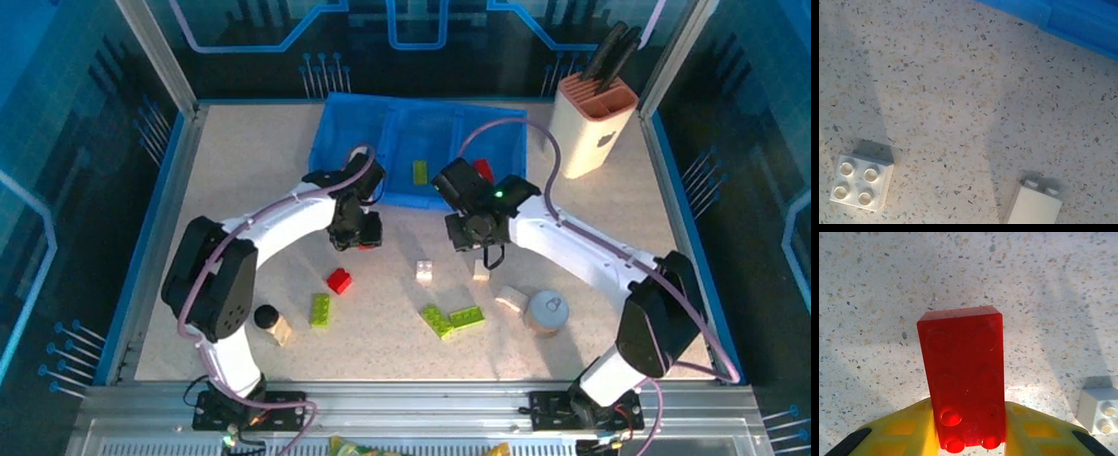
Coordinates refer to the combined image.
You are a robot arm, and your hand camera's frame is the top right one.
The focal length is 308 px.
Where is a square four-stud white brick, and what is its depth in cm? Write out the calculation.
Pixel: (862, 181)
Edges: (835, 174), (888, 188)
Size in pixels = sqrt((888 - 835)**2 + (188 - 174)**2) = 55 px
True size ~ 3.5 cm
Depth = focal length * true size / size in pixels = 308 * 3.5 / 55 = 19.6 cm
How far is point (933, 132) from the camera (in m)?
0.221
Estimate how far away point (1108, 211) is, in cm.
23.2
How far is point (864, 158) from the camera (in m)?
0.207
